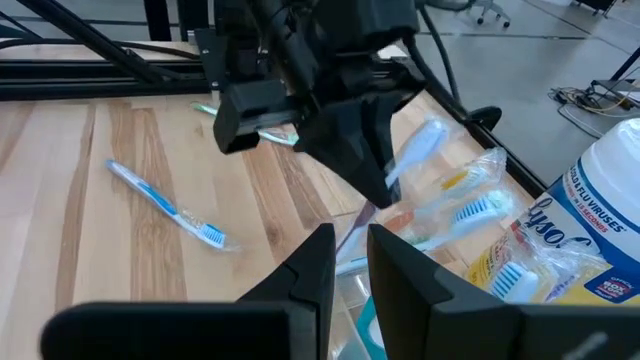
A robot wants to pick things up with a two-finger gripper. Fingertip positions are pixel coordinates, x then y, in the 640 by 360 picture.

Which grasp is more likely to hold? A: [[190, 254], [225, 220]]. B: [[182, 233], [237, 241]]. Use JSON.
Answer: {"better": "A", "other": "slips"}

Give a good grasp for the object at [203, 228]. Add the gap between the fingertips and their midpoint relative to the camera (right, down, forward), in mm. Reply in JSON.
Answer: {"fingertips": [[194, 259], [223, 217]], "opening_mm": 57, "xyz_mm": [-115, 58, 340]}

